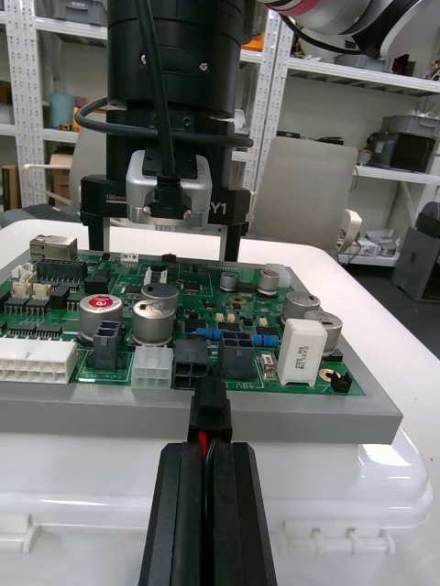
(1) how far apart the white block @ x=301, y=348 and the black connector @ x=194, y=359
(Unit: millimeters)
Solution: It comes to 39 mm.
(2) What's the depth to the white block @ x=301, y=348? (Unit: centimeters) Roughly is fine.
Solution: I'd estimate 13 cm.
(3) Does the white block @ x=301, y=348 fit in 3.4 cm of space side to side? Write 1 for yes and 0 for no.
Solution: 1
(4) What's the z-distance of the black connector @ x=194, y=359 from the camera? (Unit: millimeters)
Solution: Somewhere near 135 mm.
